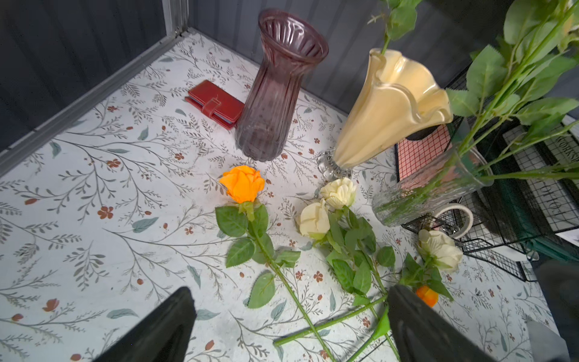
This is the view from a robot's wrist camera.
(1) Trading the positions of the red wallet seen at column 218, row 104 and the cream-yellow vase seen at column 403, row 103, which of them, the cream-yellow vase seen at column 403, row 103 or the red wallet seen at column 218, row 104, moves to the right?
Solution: the red wallet
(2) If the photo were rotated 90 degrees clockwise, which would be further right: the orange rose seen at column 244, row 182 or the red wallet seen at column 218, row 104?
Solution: the red wallet
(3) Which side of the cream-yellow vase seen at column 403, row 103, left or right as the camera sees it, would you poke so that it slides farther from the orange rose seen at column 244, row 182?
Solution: left
